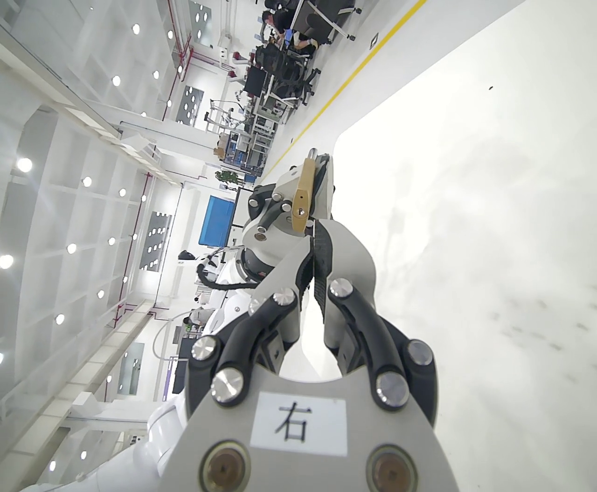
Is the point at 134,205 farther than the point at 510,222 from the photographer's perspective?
Yes

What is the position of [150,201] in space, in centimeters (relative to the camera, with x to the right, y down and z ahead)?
(-384.9, -74.0, 547.8)

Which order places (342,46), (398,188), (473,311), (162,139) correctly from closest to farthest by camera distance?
1. (473,311)
2. (398,188)
3. (342,46)
4. (162,139)

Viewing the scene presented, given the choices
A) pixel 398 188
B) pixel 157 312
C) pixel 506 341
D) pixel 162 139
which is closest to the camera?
pixel 506 341

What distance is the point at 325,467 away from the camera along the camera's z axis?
0.162ft

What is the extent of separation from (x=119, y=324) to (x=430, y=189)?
277.22 inches

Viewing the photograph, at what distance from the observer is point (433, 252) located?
27.6cm

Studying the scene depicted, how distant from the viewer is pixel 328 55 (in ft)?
10.778

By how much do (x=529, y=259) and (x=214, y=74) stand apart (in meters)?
7.333

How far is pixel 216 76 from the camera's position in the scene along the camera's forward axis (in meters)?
5.696

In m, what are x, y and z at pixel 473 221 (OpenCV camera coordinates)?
(0.186, -0.011, 0.237)

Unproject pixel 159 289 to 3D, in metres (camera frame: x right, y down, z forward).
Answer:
(-3.753, 1.524, 5.648)

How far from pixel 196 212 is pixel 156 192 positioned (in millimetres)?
1095

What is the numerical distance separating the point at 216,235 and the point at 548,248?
7.034 feet

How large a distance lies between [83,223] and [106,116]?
6.456ft

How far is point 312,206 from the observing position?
17.8 centimetres

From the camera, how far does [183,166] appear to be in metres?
5.717

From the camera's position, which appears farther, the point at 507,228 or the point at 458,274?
the point at 458,274

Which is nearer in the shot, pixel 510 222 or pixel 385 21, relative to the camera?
pixel 510 222

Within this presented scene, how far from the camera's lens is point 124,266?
5.315 metres

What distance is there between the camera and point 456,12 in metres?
1.170

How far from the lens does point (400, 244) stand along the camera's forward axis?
33.0 centimetres

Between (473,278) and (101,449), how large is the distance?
6928 millimetres
